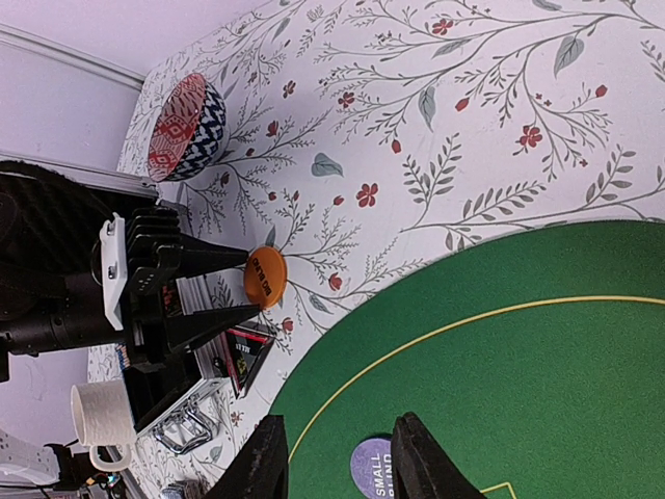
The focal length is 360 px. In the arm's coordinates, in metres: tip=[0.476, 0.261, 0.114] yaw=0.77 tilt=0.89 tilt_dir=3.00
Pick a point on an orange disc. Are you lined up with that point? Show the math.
Orange disc: at (266, 264)
Spot straight below the gripper: (455, 377)
Gap right in the image ≈ -0.145 m
Gap up in the image ≈ 0.079 m
Image right, in the arm's axes = (cos(yaw), sin(yaw)) = (cos(0.77), sin(0.77)) = (0.718, 0.696)
Image up, in the arm's axes = (-sin(yaw), cos(yaw)) = (-0.696, 0.718)
Move = gap right * image right + gap up * image up = -0.145 * (0.718, 0.696) + 0.079 * (-0.696, 0.718) = (-0.159, -0.044) m
Target = tip + move = (0.476, 0.261) + (-0.159, -0.044) = (0.317, 0.217) m
Distance to move = sqrt((-0.159)^2 + (-0.044)^2) = 0.165 m
Lined up (within 0.02 m)? 0.165 >= 0.02, so no
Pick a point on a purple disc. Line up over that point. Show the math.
Purple disc: at (370, 460)
Spot straight below the gripper: (455, 377)
Gap right in the image ≈ -0.053 m
Gap up in the image ≈ -0.055 m
Image right, in the arm's axes = (cos(yaw), sin(yaw)) = (cos(0.77), sin(0.77)) = (0.718, 0.696)
Image up, in the arm's axes = (-sin(yaw), cos(yaw)) = (-0.696, 0.718)
Move = gap right * image right + gap up * image up = -0.053 * (0.718, 0.696) + (-0.055) * (-0.696, 0.718) = (0.000, -0.076) m
Target = tip + move = (0.476, 0.261) + (0.000, -0.076) = (0.476, 0.185) m
Distance to move = sqrt(0.000^2 + (-0.076)^2) = 0.076 m
Lined up to begin with (within 0.02 m)? 0.076 >= 0.02, so no
